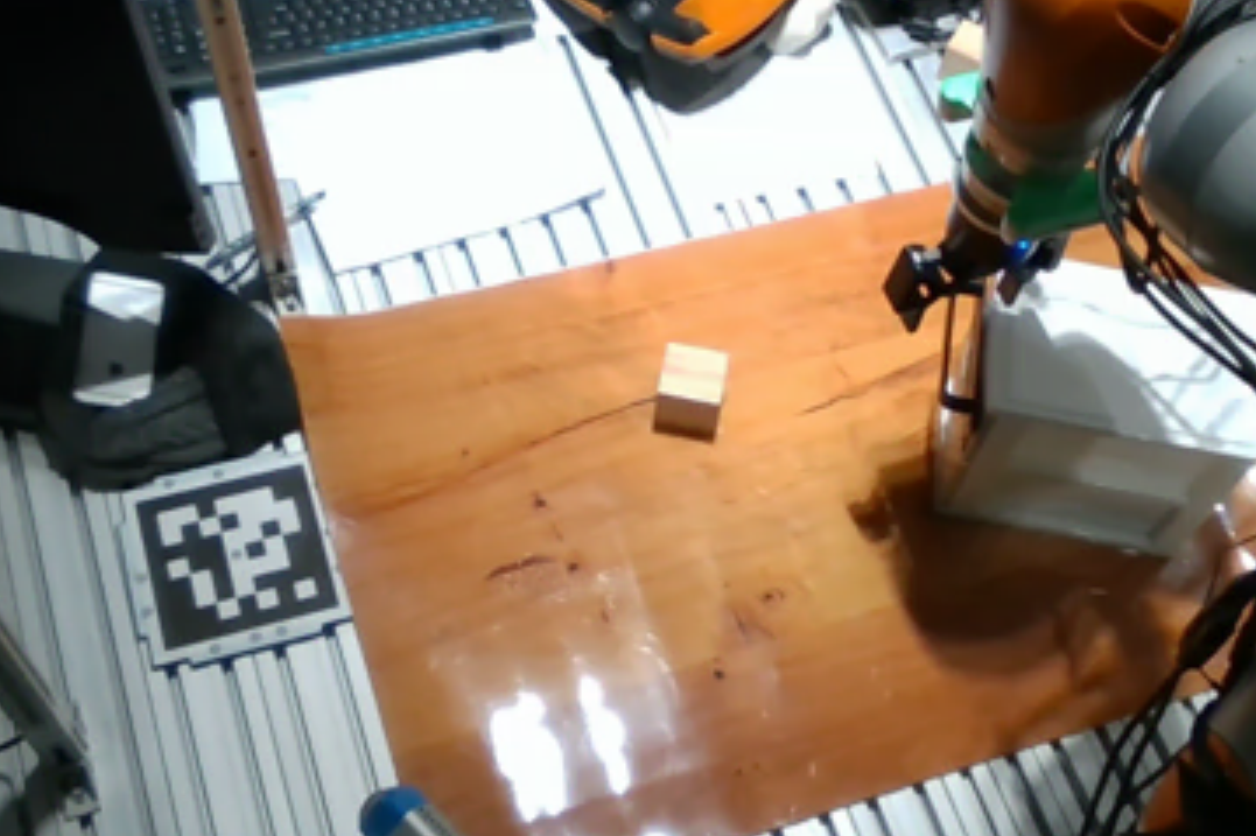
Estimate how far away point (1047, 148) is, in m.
1.08
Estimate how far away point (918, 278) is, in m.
1.25
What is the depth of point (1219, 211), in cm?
85.4
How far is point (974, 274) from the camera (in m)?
1.26
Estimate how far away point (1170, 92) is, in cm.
89.4
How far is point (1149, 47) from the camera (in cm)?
98.3
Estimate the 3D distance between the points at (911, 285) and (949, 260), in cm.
3.5
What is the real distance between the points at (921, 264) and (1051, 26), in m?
0.29
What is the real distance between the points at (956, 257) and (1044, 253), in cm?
11.1
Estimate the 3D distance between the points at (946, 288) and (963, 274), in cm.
1.8
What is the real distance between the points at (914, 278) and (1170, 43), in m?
0.31
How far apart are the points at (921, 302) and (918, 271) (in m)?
0.05
